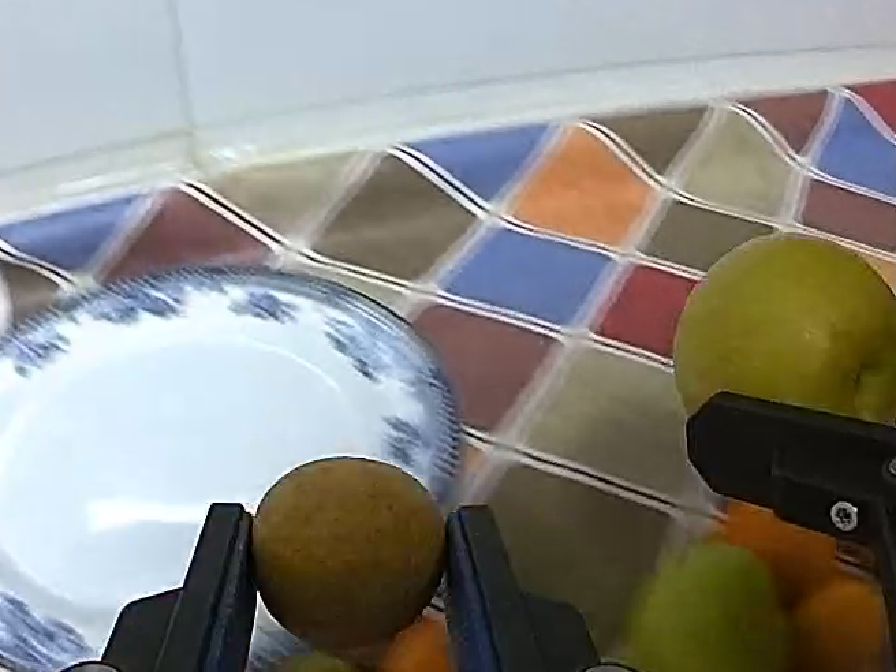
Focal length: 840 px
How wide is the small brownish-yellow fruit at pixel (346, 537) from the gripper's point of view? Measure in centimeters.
About 2.5 centimeters.
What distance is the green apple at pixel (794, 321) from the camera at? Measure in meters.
About 0.136 meters from the camera.
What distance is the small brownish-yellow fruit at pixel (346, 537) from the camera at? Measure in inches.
I'd estimate 4.2 inches.
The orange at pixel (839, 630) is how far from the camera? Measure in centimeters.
Its depth is about 20.5 centimeters.
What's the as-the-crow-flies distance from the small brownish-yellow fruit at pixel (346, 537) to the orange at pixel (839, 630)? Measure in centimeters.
I'd say 18.7 centimeters.
